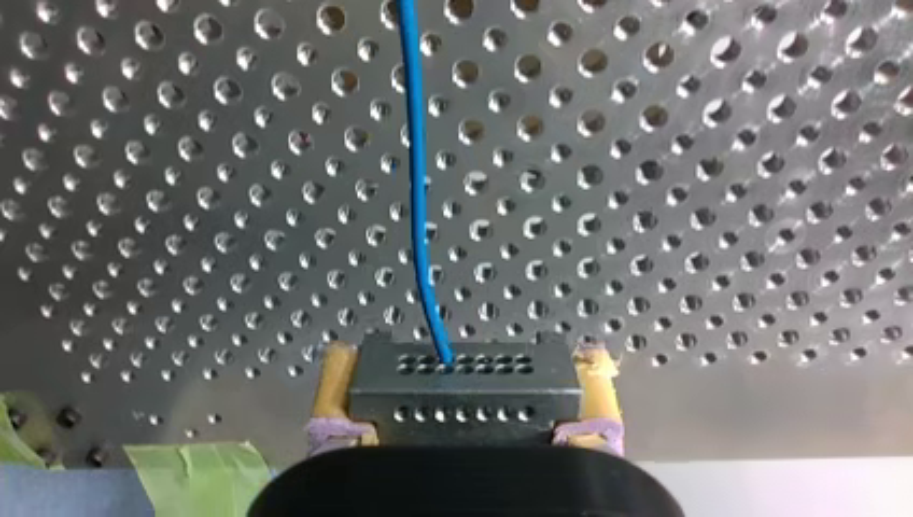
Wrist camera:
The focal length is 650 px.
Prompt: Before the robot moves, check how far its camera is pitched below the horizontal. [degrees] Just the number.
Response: 56

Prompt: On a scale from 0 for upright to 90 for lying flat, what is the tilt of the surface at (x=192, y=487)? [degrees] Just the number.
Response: 88

